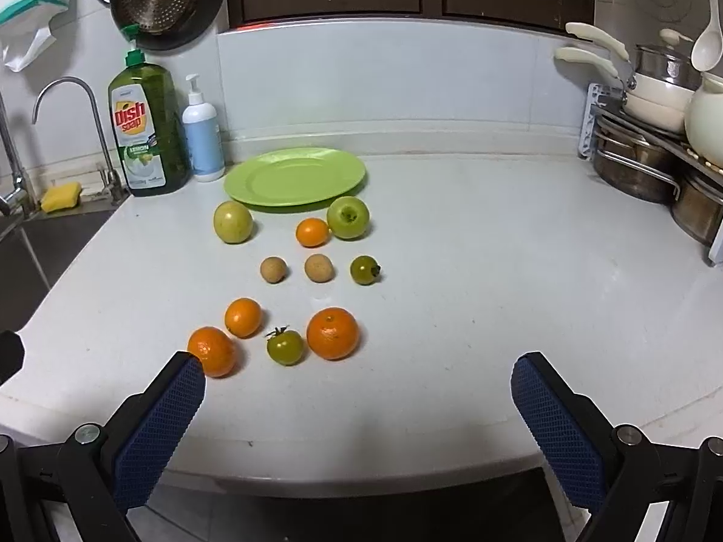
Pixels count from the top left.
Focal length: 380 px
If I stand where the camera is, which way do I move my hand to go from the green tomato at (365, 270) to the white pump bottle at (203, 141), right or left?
Left.
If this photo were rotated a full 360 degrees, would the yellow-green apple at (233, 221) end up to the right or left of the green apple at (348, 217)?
Left.
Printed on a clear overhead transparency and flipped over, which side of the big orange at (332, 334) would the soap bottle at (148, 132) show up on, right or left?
Right.
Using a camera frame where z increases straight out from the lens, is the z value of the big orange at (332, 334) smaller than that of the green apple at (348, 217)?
Yes.
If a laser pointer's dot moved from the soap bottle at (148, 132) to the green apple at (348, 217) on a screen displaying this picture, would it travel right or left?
Right.
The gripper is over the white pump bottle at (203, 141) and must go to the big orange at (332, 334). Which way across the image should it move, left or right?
Right.
